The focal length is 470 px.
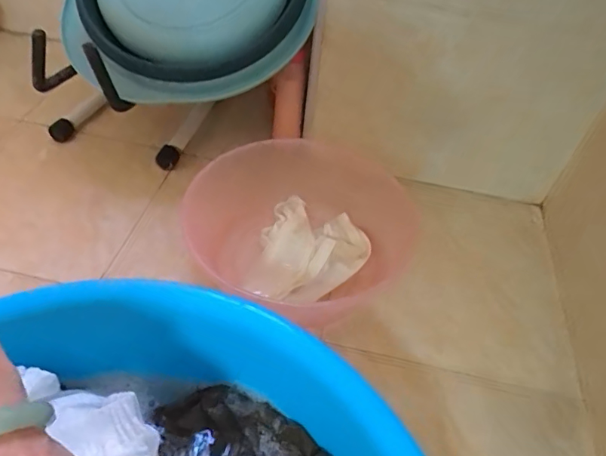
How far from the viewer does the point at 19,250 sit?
62.4cm

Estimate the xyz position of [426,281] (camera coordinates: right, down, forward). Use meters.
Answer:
(0.174, 0.076, 0.654)

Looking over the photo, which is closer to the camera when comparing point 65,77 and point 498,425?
point 498,425

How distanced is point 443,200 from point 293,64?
1.101 feet

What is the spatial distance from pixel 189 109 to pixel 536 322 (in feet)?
2.11

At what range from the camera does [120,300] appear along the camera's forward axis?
402 millimetres

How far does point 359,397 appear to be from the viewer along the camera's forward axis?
35.3cm

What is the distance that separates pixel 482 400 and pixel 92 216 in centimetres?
58.8

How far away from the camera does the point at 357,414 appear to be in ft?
1.14

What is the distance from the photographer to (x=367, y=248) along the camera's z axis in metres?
0.65

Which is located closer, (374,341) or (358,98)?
(374,341)

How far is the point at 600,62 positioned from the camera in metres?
0.64

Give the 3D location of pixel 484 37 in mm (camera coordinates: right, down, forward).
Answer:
(249, -261, 639)

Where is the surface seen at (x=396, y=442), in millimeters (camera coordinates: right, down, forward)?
(67, 153, 333)

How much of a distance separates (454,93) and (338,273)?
34.5cm

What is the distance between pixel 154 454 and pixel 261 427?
0.09 m

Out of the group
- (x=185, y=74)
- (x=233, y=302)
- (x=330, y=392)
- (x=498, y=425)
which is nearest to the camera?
(x=330, y=392)

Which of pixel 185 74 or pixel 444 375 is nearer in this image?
pixel 444 375

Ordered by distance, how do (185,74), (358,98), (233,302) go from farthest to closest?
(358,98) → (185,74) → (233,302)

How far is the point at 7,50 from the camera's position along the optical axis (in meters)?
0.96

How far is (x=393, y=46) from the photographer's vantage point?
0.64 meters

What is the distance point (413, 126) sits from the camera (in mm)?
760

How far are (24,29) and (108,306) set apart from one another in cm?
86.1
